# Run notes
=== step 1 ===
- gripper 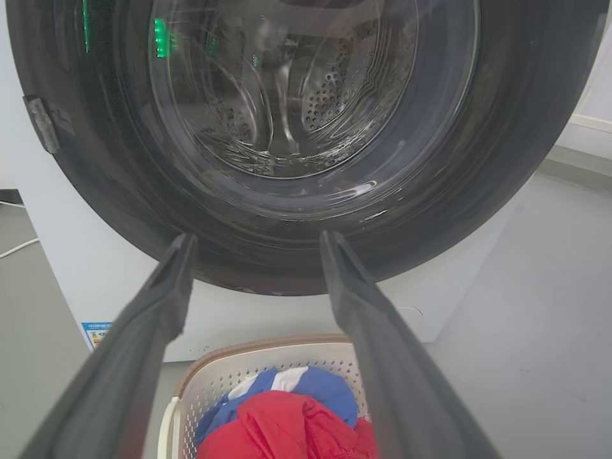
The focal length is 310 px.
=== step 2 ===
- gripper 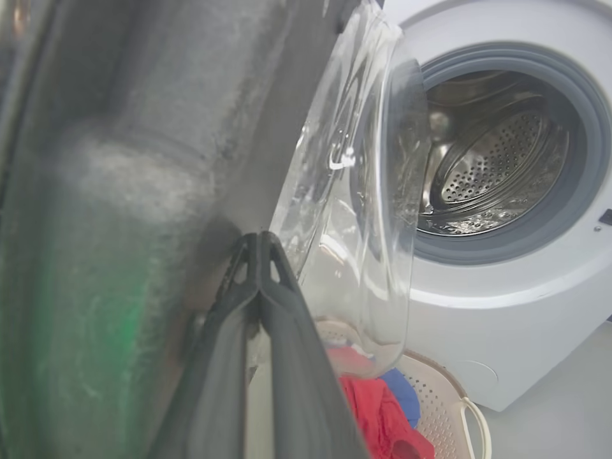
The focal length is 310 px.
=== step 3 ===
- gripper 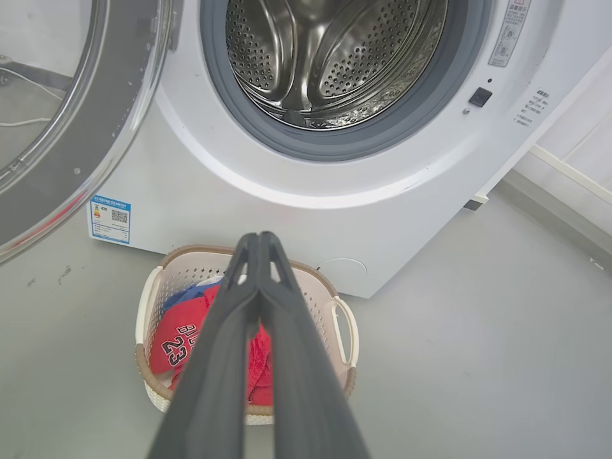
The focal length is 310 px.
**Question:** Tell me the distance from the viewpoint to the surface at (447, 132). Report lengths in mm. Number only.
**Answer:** 470

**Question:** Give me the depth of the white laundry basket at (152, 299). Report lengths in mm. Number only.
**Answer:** 409

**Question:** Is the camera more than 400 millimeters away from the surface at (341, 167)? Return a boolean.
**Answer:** true

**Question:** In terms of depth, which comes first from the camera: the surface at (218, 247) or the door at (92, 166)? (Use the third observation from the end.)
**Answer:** door at (92, 166)

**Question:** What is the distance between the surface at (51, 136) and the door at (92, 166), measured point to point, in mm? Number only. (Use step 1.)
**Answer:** 38

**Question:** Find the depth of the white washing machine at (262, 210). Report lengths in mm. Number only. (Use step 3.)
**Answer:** 523

